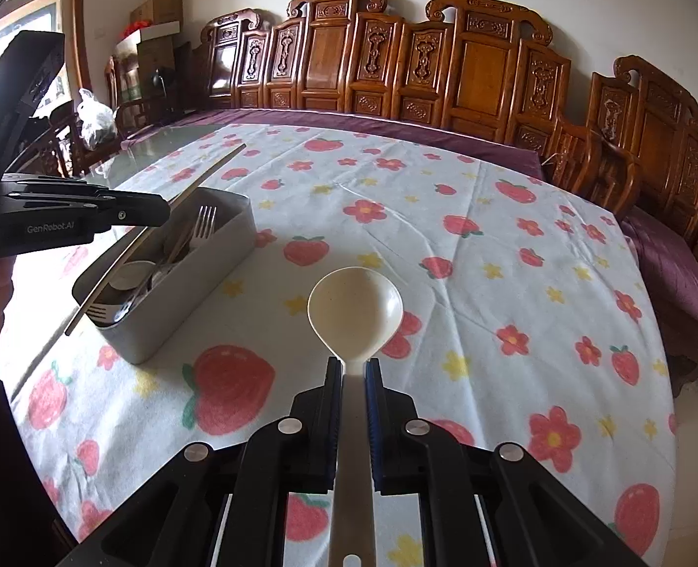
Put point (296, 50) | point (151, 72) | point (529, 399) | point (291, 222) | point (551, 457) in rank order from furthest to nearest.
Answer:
point (151, 72)
point (296, 50)
point (291, 222)
point (529, 399)
point (551, 457)

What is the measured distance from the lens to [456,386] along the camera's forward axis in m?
0.216

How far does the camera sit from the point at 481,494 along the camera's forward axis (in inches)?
2.39

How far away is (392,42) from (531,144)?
2.345 feet

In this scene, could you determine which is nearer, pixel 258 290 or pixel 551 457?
pixel 551 457

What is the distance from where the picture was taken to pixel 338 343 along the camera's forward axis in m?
0.158

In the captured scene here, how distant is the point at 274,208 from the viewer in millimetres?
394

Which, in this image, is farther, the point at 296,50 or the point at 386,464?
the point at 296,50

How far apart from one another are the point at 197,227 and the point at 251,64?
60.43 inches

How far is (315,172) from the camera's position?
47.6cm

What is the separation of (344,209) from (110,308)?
309mm

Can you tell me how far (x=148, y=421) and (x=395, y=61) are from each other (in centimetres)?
138.4

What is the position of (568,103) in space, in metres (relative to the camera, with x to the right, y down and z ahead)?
(0.857, -0.720, 0.794)

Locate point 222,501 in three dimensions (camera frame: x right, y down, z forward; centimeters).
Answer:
(-3.3, 5.6, 5.8)

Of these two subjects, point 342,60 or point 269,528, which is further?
point 342,60

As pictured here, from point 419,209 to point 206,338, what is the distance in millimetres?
306

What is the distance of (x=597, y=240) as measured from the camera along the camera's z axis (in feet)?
1.213

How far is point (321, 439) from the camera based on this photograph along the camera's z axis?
7.8 centimetres

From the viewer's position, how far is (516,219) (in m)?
0.393

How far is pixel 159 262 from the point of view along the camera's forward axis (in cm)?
31.5

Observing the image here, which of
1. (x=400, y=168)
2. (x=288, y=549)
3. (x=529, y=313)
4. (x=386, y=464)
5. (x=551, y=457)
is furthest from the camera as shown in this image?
(x=400, y=168)

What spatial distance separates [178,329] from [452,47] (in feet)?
4.306

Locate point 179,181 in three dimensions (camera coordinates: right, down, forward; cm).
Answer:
(-32.1, -19.6, 48.6)
